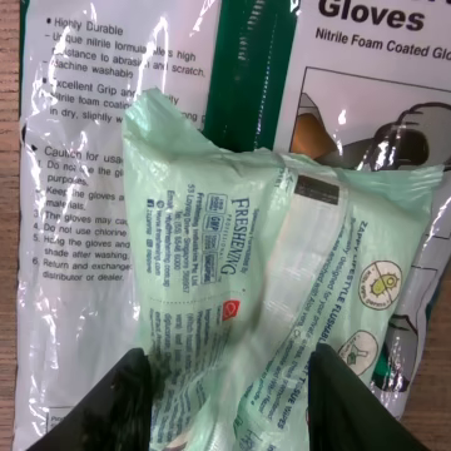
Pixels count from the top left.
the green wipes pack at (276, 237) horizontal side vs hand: right
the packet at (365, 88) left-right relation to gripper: right
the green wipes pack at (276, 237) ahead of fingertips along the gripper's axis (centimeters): 1
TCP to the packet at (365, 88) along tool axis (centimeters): 4
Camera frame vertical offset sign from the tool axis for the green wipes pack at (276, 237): up
